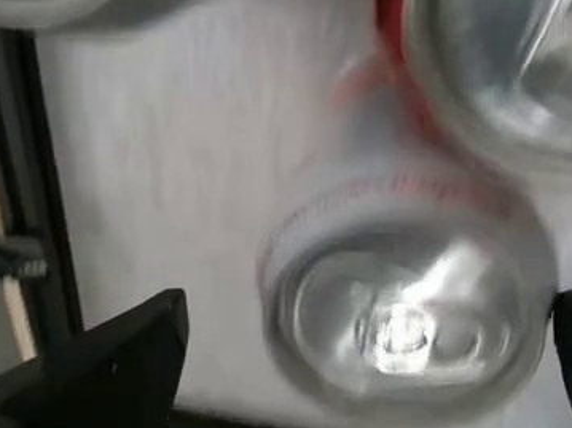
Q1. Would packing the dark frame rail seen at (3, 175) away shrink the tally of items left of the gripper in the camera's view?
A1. yes

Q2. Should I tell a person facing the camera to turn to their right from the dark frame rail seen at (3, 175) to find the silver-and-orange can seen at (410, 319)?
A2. no

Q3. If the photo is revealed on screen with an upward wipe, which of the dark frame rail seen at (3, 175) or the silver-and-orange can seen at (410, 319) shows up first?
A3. the silver-and-orange can

